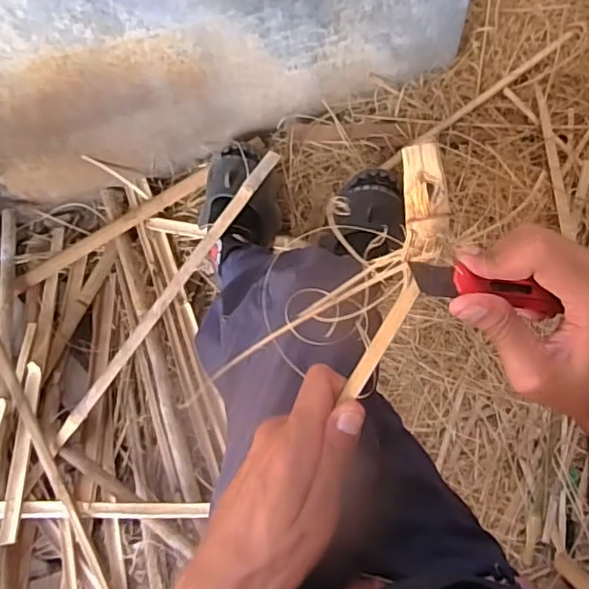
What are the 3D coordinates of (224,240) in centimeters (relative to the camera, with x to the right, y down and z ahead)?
(-10.9, -8.9, 95.6)

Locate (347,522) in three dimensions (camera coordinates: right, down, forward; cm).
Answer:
(5.5, 22.1, 54.6)

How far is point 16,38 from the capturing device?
0.817 m

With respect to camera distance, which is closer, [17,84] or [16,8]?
[16,8]

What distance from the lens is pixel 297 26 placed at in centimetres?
91.7

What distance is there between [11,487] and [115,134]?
0.594 metres

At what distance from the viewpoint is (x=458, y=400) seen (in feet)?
3.034

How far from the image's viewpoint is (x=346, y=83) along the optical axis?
106.8 cm

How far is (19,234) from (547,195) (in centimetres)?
99.7

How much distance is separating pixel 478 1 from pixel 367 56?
0.357 m

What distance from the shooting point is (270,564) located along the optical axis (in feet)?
1.015

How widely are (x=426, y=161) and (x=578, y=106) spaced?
975 millimetres

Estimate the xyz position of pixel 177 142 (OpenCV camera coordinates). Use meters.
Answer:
(-0.210, -0.284, 1.088)

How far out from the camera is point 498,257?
0.284 meters

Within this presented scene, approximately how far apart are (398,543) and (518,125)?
2.804 ft

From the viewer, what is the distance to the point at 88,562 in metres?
0.900

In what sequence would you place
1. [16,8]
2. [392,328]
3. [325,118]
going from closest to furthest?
[392,328]
[16,8]
[325,118]

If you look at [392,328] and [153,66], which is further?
[153,66]

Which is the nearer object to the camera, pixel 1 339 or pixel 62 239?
pixel 1 339

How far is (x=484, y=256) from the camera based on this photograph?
0.290 m

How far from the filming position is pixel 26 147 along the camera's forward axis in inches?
39.54

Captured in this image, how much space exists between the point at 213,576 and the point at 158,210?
89.2cm

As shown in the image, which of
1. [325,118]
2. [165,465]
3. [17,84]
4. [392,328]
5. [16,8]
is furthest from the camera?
[325,118]
